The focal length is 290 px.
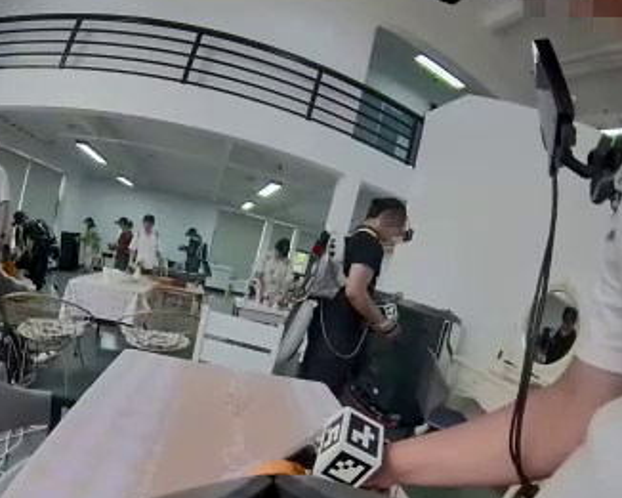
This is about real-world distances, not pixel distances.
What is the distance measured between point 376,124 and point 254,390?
156.56 inches

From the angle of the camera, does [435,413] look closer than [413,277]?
Yes

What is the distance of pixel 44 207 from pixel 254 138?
5.043m

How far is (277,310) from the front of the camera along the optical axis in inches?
137.80

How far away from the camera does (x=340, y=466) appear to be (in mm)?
288

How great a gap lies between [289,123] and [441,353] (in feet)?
9.467

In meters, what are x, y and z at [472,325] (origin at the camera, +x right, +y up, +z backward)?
(1.516, -0.633, -2.481)

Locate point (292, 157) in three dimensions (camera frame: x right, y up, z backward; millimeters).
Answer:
(-197, 1072, -3450)

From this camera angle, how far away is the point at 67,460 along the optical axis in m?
0.272

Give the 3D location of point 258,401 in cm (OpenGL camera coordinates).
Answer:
(-13.5, -39.9, -67.4)

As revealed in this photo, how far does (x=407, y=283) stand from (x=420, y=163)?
1638 mm

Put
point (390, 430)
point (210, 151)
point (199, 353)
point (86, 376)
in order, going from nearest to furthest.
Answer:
point (199, 353) < point (86, 376) < point (390, 430) < point (210, 151)

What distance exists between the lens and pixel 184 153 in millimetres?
4242

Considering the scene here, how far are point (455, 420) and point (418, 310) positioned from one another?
93.6cm

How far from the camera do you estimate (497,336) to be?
87.62 inches

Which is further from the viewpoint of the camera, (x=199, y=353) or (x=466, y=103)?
(x=466, y=103)

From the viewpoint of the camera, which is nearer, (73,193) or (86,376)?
(86,376)

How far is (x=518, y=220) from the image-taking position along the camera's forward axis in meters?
2.435

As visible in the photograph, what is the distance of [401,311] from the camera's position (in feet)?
7.768

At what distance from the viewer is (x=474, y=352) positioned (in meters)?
2.351

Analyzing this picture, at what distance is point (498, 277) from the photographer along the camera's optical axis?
2.430 meters

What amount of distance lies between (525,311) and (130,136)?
5.069m

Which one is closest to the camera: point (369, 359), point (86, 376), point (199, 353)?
point (199, 353)
